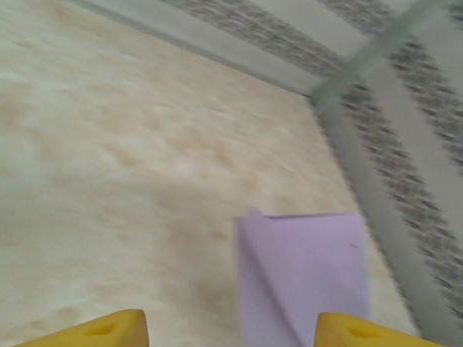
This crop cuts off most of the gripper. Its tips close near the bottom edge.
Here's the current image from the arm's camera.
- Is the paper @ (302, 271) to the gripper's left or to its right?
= right
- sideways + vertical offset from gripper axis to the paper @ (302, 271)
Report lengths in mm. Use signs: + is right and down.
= [46, 90]
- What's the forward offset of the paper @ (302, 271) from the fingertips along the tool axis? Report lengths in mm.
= 138
